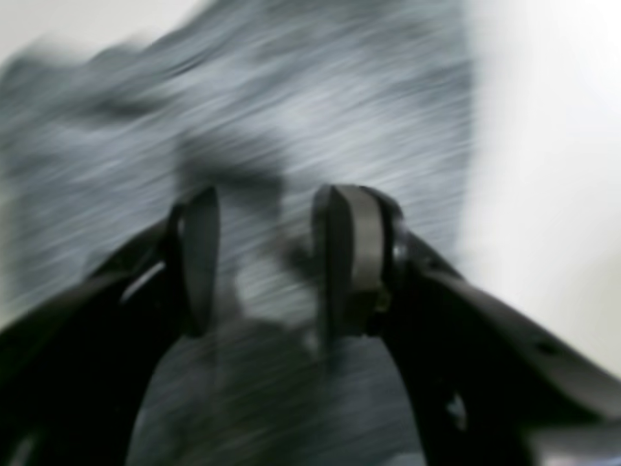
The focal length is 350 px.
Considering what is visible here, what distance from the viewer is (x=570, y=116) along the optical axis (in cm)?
16.3

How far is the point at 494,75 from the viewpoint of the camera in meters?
0.165

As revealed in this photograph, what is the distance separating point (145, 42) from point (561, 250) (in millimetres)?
218

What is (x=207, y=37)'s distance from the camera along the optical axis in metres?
0.171

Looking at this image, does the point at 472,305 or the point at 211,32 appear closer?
the point at 472,305

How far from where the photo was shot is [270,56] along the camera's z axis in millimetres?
167

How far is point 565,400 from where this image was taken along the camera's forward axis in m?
0.048

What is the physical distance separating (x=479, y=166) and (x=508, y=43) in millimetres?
59

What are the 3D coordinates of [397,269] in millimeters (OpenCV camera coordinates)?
(20, 9, 84)

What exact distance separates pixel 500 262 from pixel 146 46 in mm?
197

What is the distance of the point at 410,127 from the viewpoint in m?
0.163

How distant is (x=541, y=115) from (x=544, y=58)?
1.11 inches

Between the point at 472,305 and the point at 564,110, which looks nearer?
the point at 472,305

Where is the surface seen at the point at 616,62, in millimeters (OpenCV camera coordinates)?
(137, -76, 167)

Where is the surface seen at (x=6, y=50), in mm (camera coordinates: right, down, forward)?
(-177, -106, 190)

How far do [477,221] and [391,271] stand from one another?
0.090 meters

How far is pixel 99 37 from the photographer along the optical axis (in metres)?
0.185

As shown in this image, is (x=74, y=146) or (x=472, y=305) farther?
(x=74, y=146)

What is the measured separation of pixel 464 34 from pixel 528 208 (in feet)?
0.276

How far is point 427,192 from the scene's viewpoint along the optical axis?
15.7cm

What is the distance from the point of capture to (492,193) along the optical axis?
0.158 m
